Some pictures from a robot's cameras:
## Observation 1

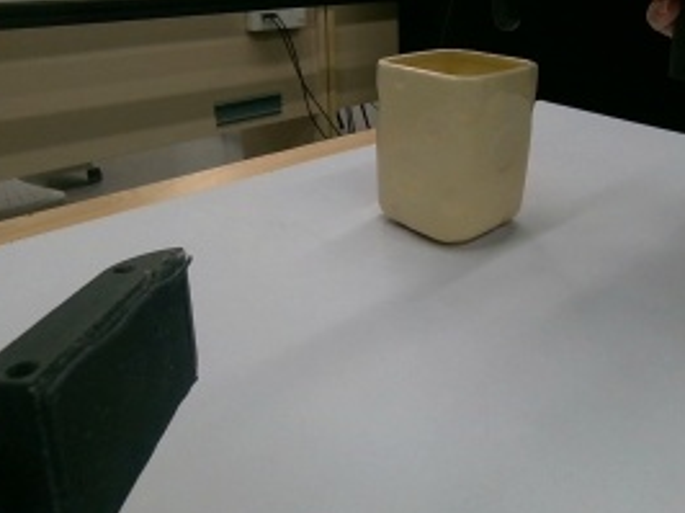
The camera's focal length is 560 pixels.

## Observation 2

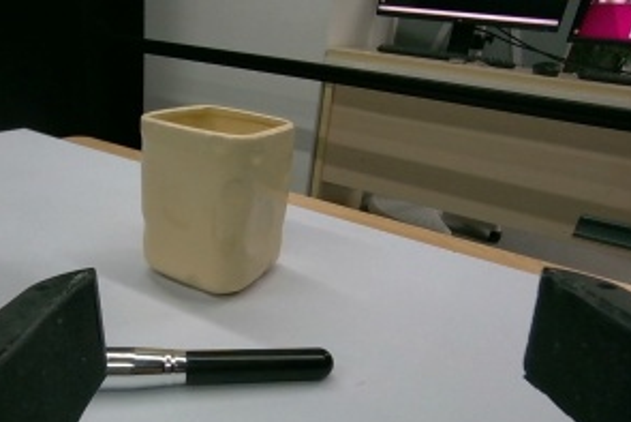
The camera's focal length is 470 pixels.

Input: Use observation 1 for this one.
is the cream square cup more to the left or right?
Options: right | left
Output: right
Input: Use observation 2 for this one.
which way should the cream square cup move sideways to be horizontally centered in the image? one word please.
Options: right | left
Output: right
